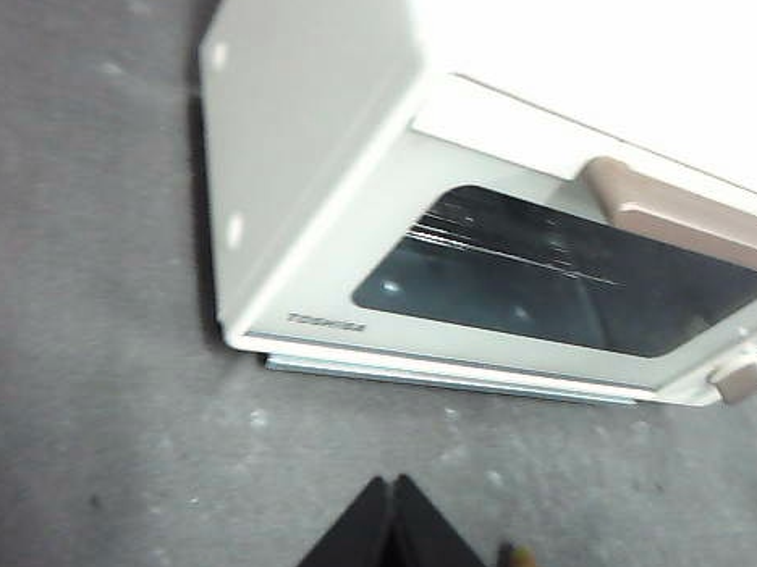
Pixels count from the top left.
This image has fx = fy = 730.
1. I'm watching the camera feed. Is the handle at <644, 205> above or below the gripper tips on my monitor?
above
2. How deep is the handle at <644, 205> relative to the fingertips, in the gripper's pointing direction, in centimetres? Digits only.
15.5
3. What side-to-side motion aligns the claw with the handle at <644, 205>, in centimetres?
right 8.9
